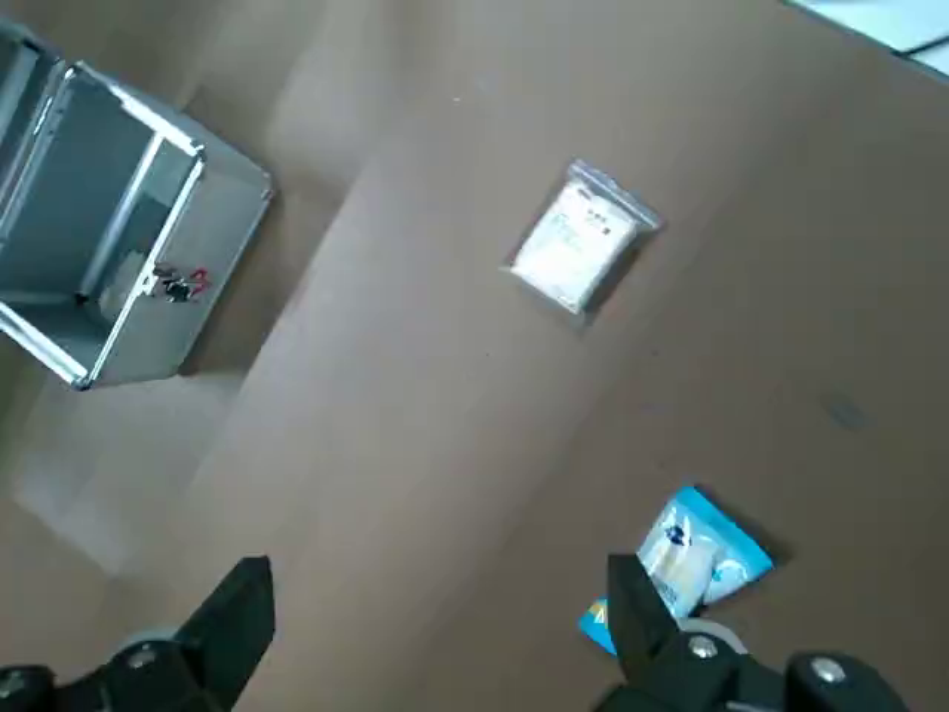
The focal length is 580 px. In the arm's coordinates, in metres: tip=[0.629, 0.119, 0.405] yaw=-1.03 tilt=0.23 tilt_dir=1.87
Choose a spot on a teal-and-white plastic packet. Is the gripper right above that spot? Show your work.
Teal-and-white plastic packet: at (700, 556)
Spot straight below the gripper: (560, 390)
Offset right in the image: about 0.127 m
Offset up in the image: about -0.148 m
Image right, in the arm's axes = (cos(yaw), sin(yaw)) = (cos(-1.03), sin(-1.03)) = (0.515, -0.857)
Image up, in the arm's axes = (-sin(yaw), cos(yaw)) = (0.857, 0.515)
Move = offset right * image right + offset up * image up = 0.127 * (0.515, -0.857) + (-0.148) * (0.857, 0.515) = (-0.061, -0.185) m
Goal = tip + move = (0.629, 0.119) + (-0.061, -0.185) = (0.568, -0.066) m
Distance to move = sqrt((-0.061)^2 + (-0.185)^2) = 0.195 m
Lined up (within 0.02 m)? 0.195 >= 0.02, so no
